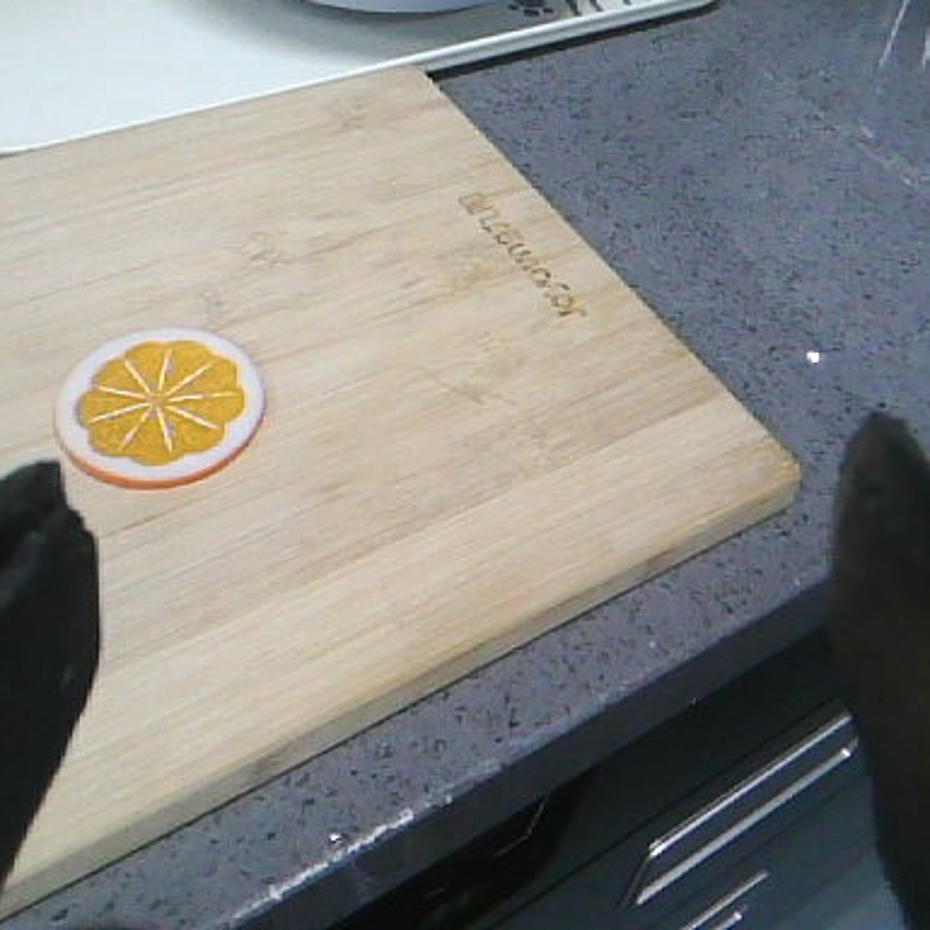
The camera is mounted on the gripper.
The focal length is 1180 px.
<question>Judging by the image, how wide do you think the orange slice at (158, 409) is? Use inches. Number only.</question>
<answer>2.2</answer>
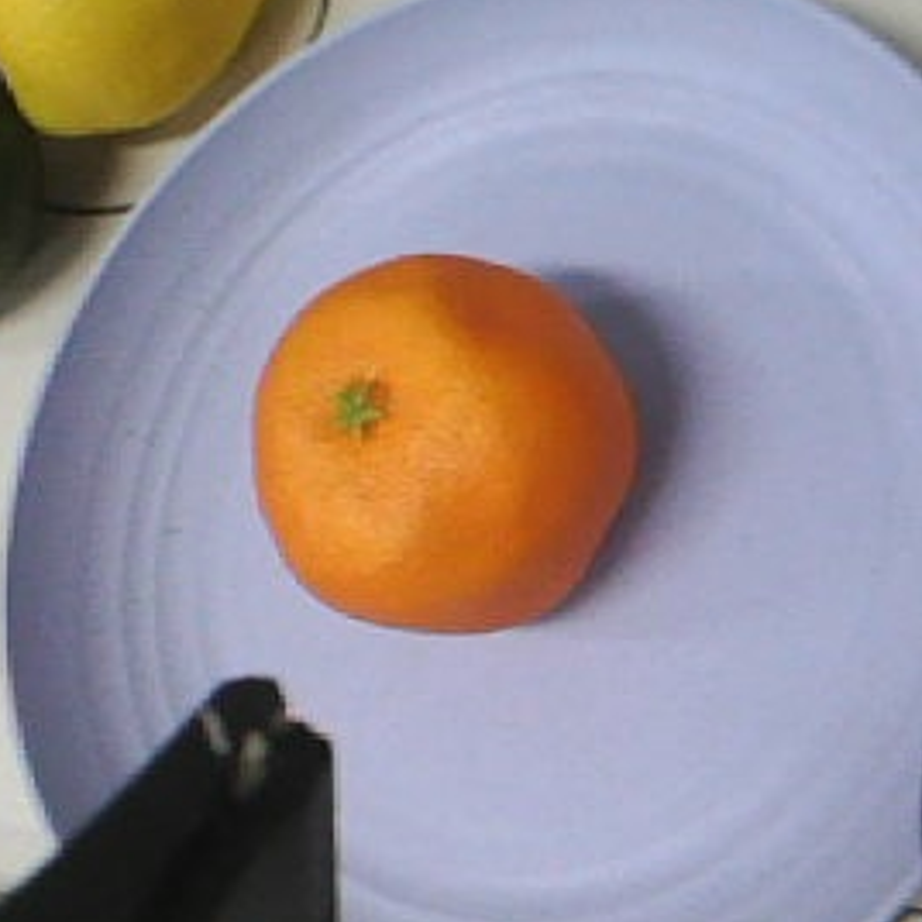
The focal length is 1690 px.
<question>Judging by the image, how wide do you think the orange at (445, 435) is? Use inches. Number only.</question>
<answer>2.8</answer>
